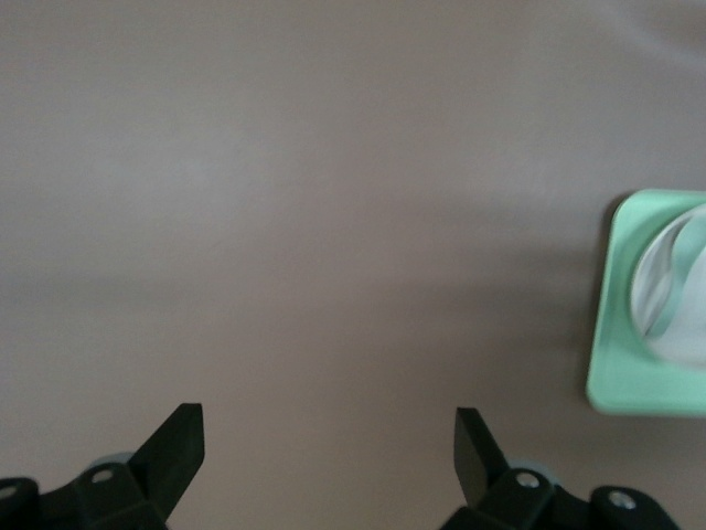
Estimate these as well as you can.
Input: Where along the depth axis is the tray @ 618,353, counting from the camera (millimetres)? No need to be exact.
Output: 511 mm.
